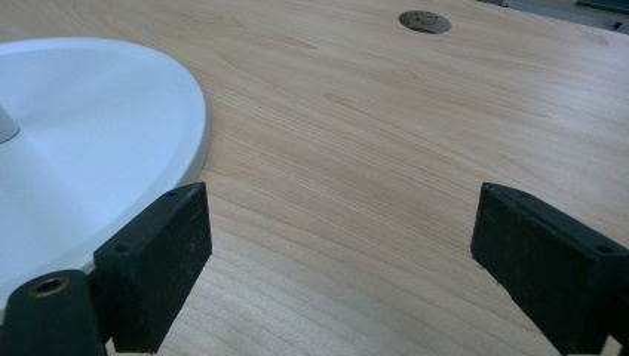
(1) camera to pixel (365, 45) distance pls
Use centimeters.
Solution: Approximately 27.2cm.
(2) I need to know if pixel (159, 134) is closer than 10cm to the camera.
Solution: no
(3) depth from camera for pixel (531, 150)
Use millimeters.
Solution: Maybe 196mm.
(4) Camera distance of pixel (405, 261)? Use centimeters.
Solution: Depth: 14.4cm.
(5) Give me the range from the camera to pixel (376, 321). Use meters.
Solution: Pixel (376, 321) sits about 0.127m away.
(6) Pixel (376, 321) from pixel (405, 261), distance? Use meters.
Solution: Estimated: 0.031m.
